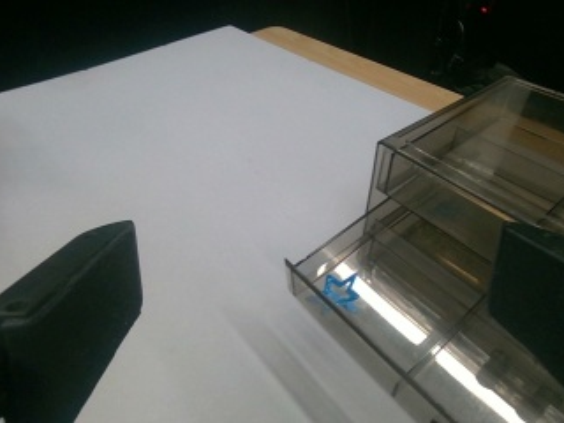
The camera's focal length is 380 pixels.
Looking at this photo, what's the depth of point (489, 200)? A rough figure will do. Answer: Point (489, 200) appears at a camera distance of 17 cm.
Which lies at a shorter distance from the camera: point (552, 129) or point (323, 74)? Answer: Of point (552, 129) and point (323, 74), the lower depth value goes to point (552, 129).
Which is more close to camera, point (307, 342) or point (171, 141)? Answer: Depth-wise, of point (307, 342) and point (171, 141), the nearer is point (307, 342).
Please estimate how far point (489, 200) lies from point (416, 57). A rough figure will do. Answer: The 3D distance between point (489, 200) and point (416, 57) comes to 158 cm.
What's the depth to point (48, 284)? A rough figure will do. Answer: Point (48, 284) has a depth from the camera of 6 cm.
